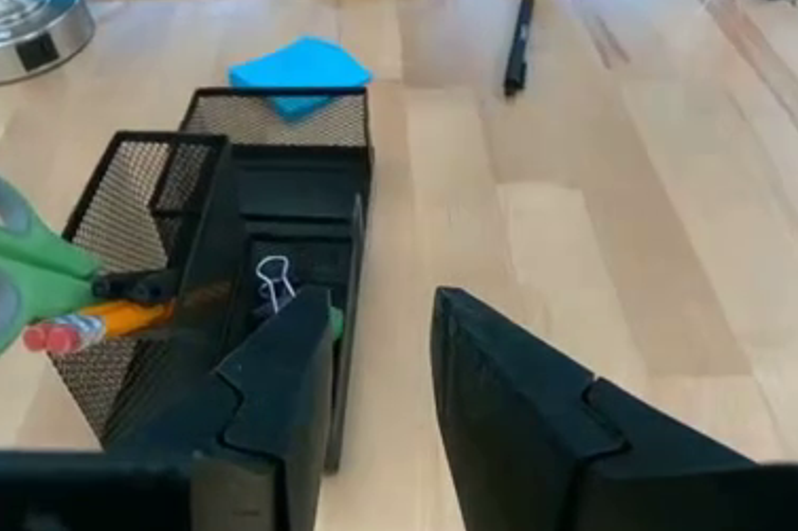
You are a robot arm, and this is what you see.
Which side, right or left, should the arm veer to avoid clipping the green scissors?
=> right
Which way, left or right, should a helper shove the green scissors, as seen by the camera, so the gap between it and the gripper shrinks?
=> right
